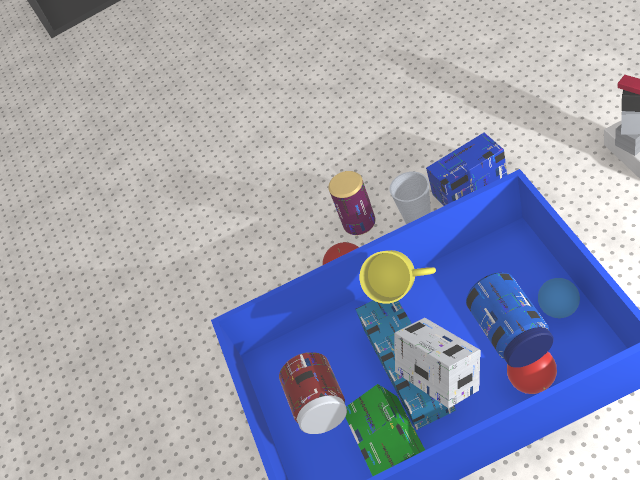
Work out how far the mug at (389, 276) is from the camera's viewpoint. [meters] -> 1.38 meters
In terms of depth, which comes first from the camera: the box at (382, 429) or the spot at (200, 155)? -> the box at (382, 429)
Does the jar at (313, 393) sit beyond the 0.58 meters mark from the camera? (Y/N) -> Y
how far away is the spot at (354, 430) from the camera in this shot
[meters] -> 1.26 meters
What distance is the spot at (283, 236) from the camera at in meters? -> 1.64 meters
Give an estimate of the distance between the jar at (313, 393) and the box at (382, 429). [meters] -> 0.12 meters
